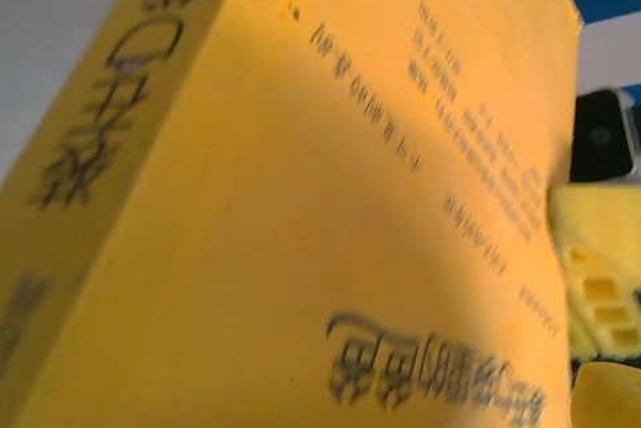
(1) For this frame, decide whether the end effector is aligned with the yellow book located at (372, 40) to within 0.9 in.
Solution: No.
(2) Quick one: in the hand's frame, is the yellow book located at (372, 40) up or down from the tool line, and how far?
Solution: Up by 2.2 in.
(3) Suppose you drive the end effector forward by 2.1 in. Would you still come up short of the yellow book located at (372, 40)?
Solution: No.
